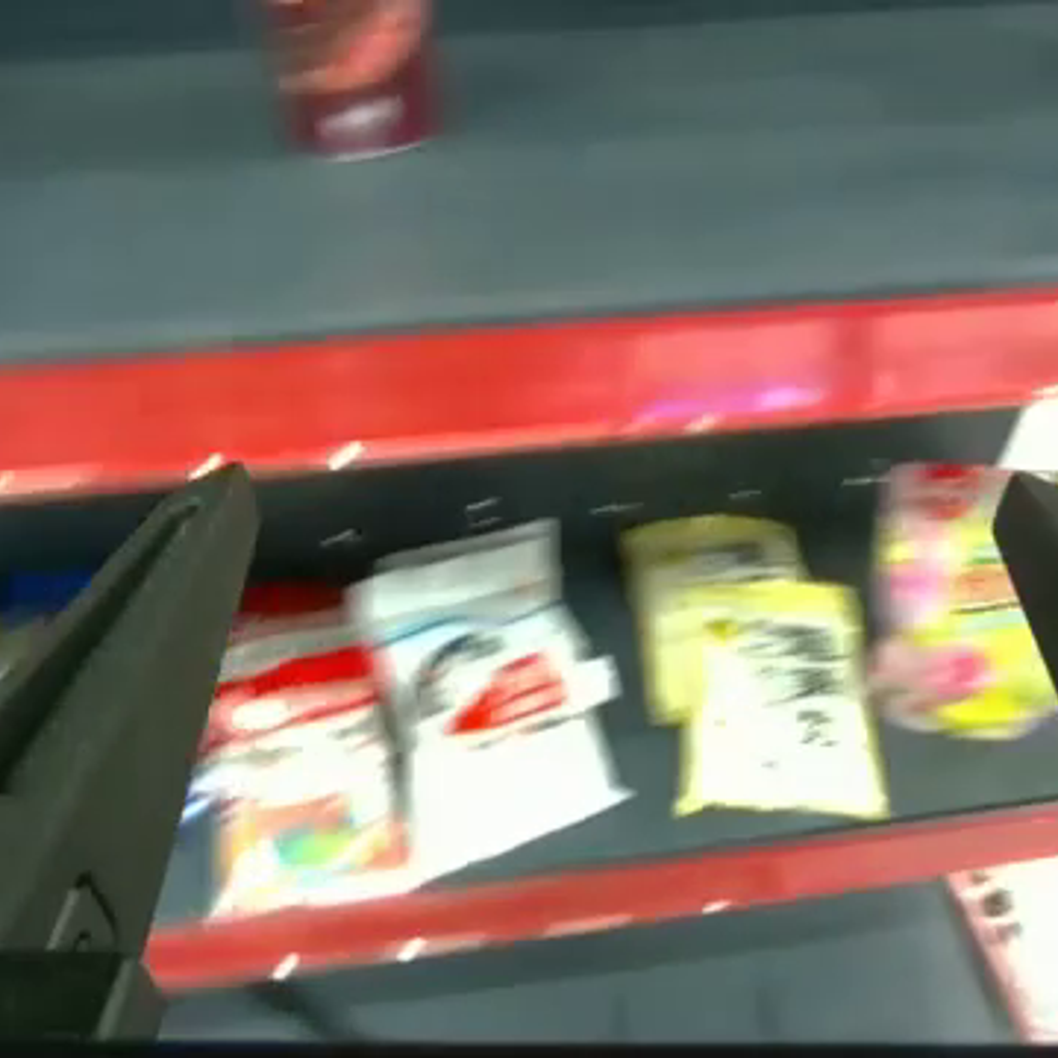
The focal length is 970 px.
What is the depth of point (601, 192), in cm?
38.5
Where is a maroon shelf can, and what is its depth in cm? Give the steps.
Location: (354, 66)
Edges: (277, 79), (433, 79)
Apparent size = 433 - 277 = 156 px
Actual size ≈ 6.8 cm
Distance = focal length · actual size / apparent size = 970 · 6.8 / 156 = 42.3 cm
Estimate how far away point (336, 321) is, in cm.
31.8
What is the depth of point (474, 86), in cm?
47.4
